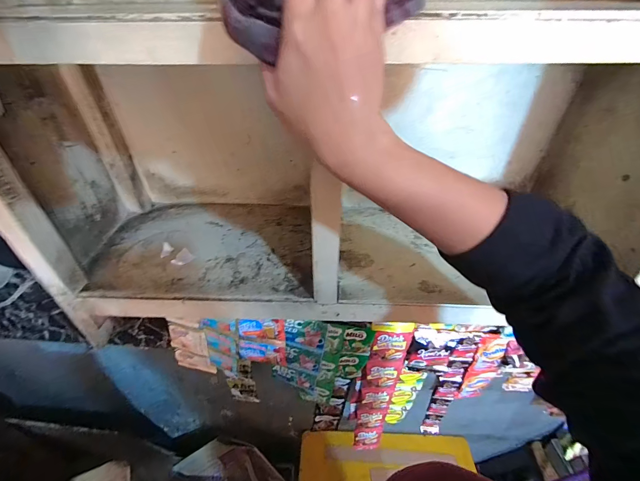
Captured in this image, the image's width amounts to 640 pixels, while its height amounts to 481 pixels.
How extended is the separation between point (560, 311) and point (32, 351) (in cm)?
150.0

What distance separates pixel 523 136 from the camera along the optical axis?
0.541 metres

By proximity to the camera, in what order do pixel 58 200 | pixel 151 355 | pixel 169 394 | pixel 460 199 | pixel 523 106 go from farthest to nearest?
1. pixel 169 394
2. pixel 151 355
3. pixel 523 106
4. pixel 58 200
5. pixel 460 199

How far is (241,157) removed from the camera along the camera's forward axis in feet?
1.946

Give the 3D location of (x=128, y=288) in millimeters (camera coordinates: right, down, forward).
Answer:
(-283, 71, 462)

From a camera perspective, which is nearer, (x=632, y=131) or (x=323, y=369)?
(x=632, y=131)

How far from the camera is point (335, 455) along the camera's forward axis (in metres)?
1.304

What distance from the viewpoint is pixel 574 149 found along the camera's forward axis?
1.573ft

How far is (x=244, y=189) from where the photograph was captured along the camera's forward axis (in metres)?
0.624

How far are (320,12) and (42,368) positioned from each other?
1510 mm

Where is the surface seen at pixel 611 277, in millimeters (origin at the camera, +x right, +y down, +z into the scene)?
(222, 28, 239)

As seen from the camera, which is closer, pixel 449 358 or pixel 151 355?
pixel 449 358

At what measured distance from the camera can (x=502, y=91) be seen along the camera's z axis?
0.492 metres

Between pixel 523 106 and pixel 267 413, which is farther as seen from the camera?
pixel 267 413

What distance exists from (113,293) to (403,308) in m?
0.421

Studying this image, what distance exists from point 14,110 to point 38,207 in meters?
0.119

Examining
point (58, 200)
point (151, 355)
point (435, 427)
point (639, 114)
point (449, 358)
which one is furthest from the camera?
point (151, 355)

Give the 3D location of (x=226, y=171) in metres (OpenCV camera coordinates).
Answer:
(-0.181, -0.133, 0.605)

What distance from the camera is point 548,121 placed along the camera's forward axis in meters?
0.516

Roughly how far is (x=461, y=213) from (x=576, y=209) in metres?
0.351

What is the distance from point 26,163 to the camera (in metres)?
0.393

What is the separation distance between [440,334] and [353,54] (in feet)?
2.029

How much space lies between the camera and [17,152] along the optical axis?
0.380m
